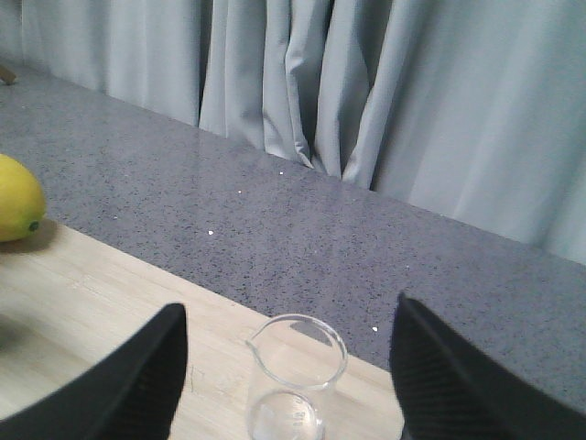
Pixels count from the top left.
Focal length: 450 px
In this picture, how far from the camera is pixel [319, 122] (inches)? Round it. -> 24 inches
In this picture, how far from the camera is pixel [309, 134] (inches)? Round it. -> 25 inches
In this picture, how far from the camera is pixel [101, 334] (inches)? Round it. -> 11 inches
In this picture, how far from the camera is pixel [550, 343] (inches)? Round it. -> 15 inches
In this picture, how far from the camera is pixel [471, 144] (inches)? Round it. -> 21 inches
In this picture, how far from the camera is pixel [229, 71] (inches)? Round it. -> 24 inches
